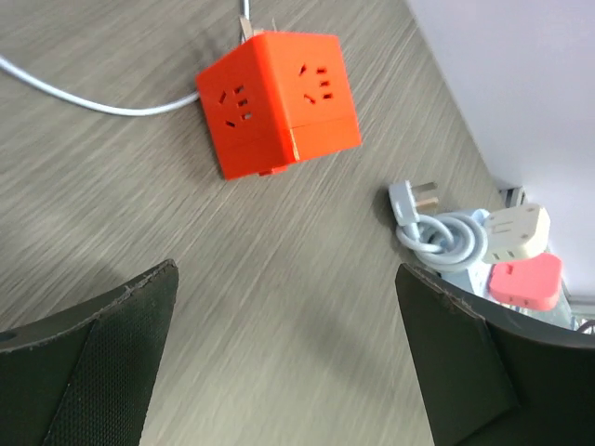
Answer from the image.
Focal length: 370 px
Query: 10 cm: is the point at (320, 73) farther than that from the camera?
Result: yes
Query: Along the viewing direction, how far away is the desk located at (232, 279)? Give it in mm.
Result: 207 mm.
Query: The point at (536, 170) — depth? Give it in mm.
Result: Roughly 518 mm.
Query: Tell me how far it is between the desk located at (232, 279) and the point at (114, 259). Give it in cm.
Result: My estimate is 6.4 cm.
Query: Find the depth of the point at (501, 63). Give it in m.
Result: About 0.429 m.
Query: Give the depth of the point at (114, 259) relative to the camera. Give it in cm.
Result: That's 16.6 cm.
